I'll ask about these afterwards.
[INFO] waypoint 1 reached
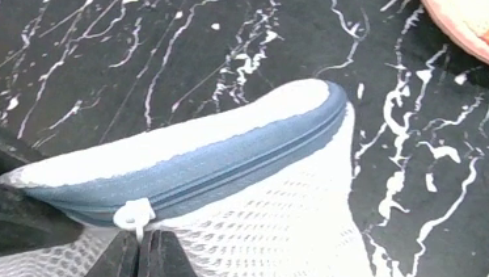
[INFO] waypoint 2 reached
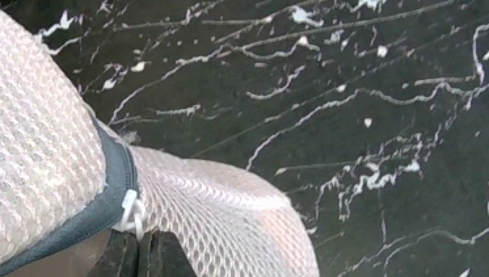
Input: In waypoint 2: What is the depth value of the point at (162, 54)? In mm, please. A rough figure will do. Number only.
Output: 369
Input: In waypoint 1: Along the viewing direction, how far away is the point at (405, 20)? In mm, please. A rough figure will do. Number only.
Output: 379
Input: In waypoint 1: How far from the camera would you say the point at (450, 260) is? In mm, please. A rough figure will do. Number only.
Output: 333
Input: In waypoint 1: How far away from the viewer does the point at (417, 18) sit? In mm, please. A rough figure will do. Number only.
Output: 378
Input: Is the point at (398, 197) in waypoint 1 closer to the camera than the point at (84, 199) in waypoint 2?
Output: Nope.
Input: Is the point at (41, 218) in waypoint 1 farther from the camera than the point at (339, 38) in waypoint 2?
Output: Nope.
